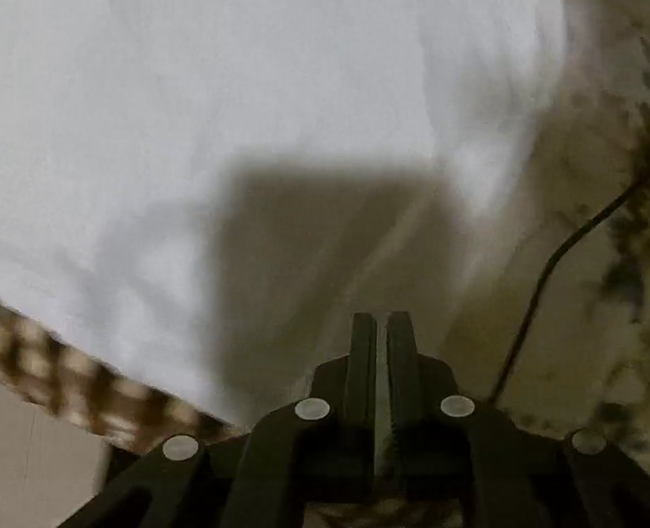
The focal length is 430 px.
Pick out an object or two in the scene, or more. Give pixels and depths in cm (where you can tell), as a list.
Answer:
- cable (607, 208)
- white T-shirt (205, 48): 19.3 cm

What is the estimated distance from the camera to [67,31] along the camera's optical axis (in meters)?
0.17

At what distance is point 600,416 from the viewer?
0.900 feet

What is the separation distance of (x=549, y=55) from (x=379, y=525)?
0.35 m

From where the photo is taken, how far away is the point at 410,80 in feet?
0.73

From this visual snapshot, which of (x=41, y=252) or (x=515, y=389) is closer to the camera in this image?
(x=41, y=252)

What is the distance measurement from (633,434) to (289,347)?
325 mm

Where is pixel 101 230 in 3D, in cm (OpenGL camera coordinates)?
(-11.1, 1.4, -18.9)

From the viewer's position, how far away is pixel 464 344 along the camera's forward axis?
24.4cm

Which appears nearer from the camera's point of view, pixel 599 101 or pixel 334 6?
pixel 334 6

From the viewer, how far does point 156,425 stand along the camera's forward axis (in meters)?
0.20

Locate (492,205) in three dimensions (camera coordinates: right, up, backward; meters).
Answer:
(0.101, 0.034, -0.240)

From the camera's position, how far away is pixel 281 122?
207 millimetres

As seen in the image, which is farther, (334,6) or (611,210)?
(611,210)

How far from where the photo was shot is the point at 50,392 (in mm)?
193

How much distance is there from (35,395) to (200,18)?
22.9cm

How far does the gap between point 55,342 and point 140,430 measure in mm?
64

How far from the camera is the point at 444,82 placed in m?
0.23
